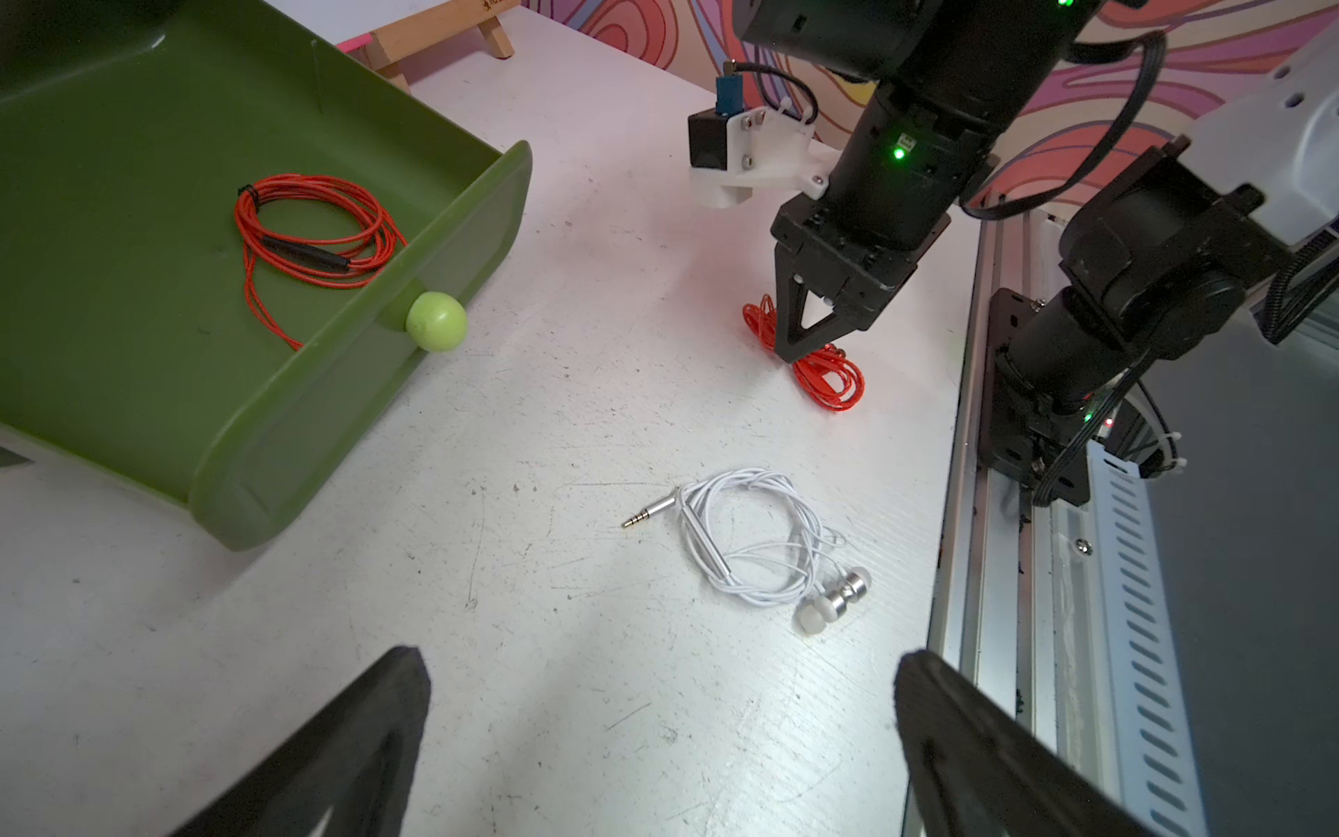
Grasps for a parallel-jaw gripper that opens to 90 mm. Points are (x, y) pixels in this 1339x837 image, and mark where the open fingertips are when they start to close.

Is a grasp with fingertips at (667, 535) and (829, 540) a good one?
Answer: Yes

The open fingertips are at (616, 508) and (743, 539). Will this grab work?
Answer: Yes

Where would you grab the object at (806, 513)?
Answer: [[702, 605], [806, 490]]

